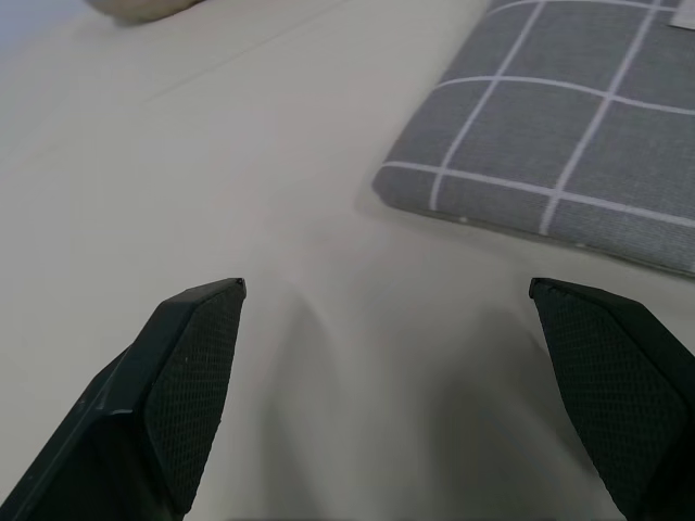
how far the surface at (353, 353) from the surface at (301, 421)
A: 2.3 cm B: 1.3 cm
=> A
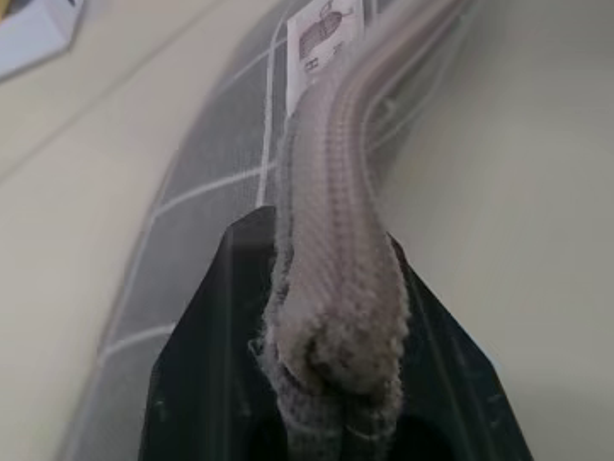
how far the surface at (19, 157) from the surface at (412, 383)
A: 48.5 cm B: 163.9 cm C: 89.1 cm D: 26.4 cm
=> D
